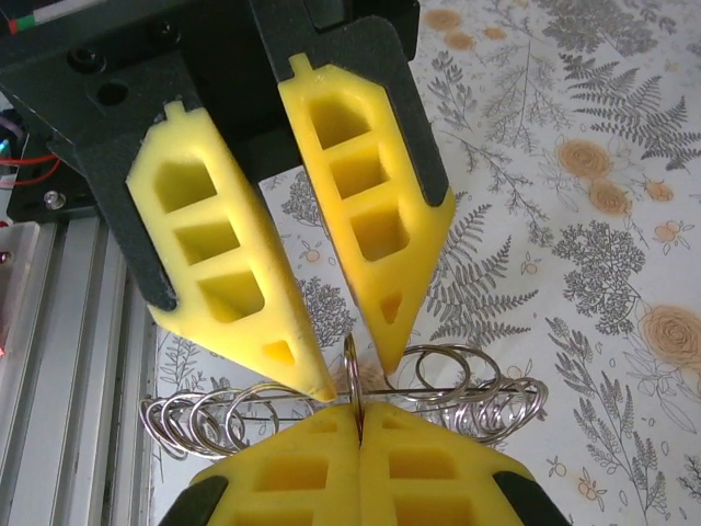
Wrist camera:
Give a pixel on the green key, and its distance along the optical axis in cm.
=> There isn't a green key in this view.
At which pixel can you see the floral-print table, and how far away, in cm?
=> (570, 253), 28.5 cm
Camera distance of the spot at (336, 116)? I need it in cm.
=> approximately 8.9 cm
